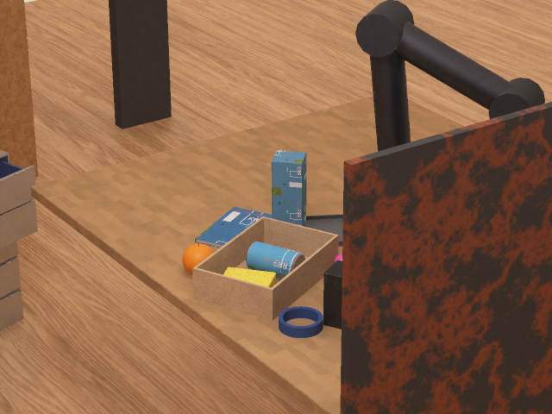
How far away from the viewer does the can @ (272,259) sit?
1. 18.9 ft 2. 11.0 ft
2
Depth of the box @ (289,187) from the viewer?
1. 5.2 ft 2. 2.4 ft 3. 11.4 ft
3
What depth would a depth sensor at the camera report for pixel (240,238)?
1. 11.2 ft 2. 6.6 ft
1
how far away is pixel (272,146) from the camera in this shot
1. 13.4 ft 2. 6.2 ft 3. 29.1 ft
1
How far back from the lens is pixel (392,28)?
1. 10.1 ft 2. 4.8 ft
1
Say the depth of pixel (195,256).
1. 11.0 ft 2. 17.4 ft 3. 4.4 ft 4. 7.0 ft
1
